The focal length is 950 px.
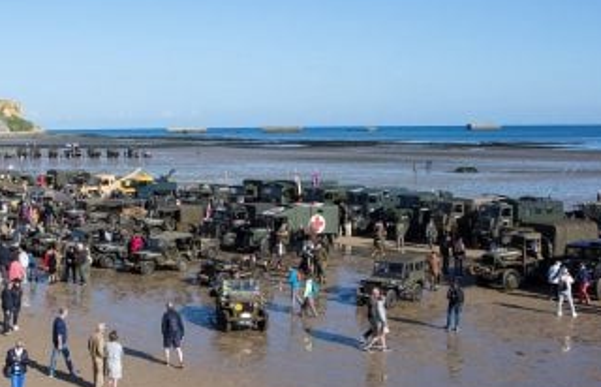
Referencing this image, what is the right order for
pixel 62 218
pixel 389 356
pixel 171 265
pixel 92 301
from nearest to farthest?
pixel 389 356, pixel 92 301, pixel 171 265, pixel 62 218

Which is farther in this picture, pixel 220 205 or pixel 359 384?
pixel 220 205

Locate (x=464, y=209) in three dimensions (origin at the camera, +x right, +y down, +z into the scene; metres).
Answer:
(6.83, 0.70, 41.40)

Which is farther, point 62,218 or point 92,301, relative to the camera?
point 62,218

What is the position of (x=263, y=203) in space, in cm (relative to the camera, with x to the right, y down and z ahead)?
(-170, 48, 4296)

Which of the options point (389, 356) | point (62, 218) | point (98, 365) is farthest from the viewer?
point (62, 218)

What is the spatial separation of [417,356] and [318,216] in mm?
13518

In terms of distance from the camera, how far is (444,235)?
39047mm

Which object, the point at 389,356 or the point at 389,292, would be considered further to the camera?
the point at 389,292

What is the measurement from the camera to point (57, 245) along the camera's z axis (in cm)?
3080

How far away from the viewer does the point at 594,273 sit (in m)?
27.5

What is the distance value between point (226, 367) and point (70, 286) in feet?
35.8

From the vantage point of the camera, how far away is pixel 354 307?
2569 cm

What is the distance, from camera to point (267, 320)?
75.2ft

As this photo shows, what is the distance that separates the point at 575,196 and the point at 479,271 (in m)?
40.7

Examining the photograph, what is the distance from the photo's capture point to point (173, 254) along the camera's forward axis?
32.0 metres

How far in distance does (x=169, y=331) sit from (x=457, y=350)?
21.2ft

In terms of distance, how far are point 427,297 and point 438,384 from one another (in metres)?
9.47

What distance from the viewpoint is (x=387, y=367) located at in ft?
62.4

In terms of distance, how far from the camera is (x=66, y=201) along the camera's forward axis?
155ft

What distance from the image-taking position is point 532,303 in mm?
26929

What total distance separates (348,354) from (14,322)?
768cm

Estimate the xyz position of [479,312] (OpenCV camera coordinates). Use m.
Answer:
(4.56, 3.10, 25.29)
